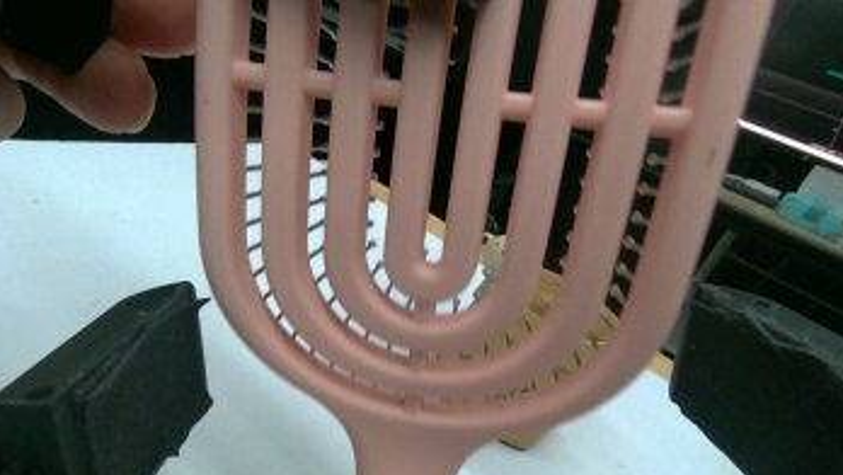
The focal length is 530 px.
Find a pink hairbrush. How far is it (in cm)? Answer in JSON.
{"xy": [362, 323], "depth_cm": 8.4}
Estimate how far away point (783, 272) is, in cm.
142.4
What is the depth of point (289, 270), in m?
0.082
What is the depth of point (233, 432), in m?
0.235
